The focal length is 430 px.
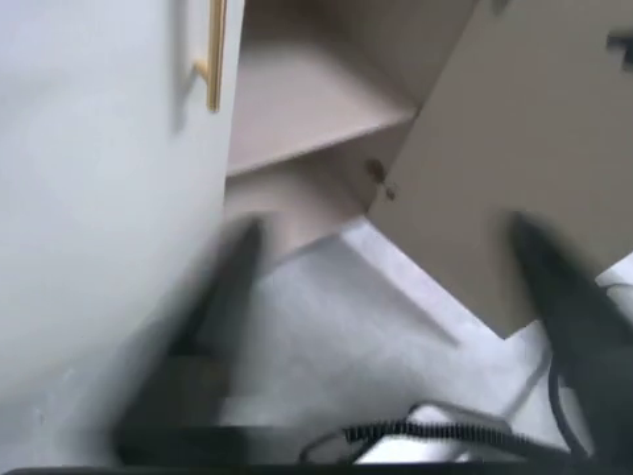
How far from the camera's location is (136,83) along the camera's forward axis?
1.151 feet

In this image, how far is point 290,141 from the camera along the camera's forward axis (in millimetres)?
633

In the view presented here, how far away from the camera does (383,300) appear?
3.245 feet

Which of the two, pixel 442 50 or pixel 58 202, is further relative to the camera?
pixel 442 50

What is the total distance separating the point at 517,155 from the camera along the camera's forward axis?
0.657 metres

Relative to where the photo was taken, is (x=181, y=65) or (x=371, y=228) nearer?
(x=181, y=65)

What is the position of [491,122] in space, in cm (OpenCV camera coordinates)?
(28.1, -18.6, 66.3)

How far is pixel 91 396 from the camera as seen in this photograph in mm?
743

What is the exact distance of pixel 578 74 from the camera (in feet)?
1.789

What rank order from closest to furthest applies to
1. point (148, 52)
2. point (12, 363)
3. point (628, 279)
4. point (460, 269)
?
point (148, 52) < point (12, 363) < point (460, 269) < point (628, 279)

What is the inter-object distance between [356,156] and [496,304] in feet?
1.399

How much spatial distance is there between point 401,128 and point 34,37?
62.2 centimetres

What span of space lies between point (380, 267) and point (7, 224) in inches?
30.79

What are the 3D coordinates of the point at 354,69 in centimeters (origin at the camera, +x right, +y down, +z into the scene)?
(7.1, -31.1, 78.9)

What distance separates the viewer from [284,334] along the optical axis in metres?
0.890

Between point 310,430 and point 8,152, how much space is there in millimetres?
657

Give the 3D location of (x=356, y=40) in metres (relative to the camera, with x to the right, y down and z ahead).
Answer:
(0.079, -0.380, 0.822)

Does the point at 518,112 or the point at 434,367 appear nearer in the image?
the point at 518,112

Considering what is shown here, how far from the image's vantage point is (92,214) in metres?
0.438

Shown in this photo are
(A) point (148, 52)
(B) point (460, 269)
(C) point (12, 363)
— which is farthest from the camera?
(B) point (460, 269)

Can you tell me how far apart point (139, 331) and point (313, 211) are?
41.0 centimetres

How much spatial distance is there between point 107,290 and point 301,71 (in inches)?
18.24

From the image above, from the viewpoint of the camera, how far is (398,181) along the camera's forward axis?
2.799 feet
